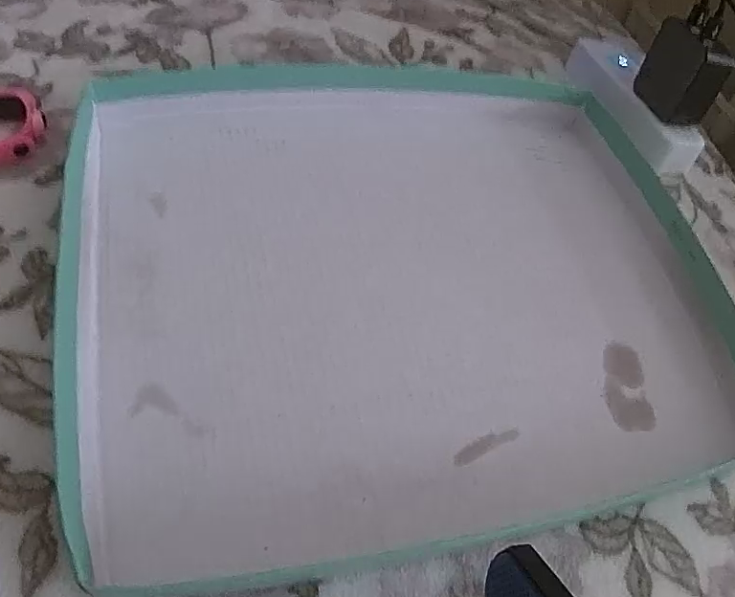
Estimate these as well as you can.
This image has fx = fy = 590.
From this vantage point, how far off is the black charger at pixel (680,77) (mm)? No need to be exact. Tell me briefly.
It's 321 millimetres away.
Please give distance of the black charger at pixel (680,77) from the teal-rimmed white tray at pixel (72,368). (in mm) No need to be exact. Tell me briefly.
Approximately 375 millimetres.
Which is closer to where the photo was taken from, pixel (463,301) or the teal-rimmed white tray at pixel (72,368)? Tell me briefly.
Closer: the teal-rimmed white tray at pixel (72,368)
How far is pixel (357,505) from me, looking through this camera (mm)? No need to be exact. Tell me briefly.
I'd estimate 187 millimetres.
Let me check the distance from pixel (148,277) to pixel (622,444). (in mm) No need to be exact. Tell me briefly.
They're about 205 millimetres apart.
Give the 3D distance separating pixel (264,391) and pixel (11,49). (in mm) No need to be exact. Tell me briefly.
About 298 millimetres apart.
